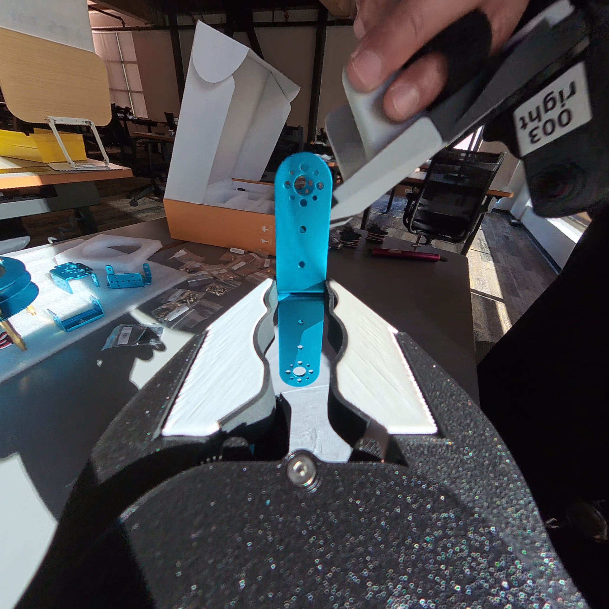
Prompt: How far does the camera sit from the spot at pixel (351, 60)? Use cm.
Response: Somewhere near 11.1 centimeters.

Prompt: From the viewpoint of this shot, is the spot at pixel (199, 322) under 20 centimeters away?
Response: no

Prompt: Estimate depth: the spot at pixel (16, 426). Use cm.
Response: It's roughly 21.7 centimeters from the lens.

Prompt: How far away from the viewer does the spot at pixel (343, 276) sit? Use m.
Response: Somewhere near 0.503 meters.

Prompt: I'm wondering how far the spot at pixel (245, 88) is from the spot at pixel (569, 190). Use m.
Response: My estimate is 0.664 meters.

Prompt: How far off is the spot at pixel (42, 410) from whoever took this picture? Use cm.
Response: 23.0 centimeters, roughly.

